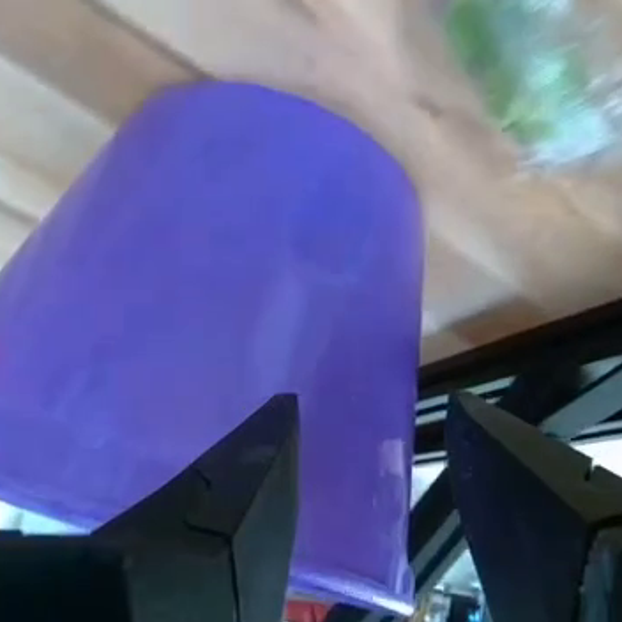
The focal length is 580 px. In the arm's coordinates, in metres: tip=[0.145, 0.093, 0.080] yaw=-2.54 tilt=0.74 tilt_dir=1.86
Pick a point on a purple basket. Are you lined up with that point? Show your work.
Purple basket: at (207, 288)
Going straight down, the gripper lands at: (458, 98)
Gap right in the image: about -0.046 m
Gap up in the image: about -0.009 m
Image right, in the arm's axes = (cos(yaw), sin(yaw)) = (cos(-2.54), sin(-2.54)) = (-0.824, -0.566)
Image up, in the arm's axes = (-sin(yaw), cos(yaw)) = (0.566, -0.824)
Move = gap right * image right + gap up * image up = -0.046 * (-0.824, -0.566) + (-0.009) * (0.566, -0.824) = (0.033, 0.033) m
New position = tip + move = (0.145, 0.093) + (0.033, 0.033) = (0.178, 0.126) m
Distance to move = sqrt(0.033^2 + 0.033^2) = 0.047 m
Lined up (within 0.02 m)? 0.047 >= 0.02, so no
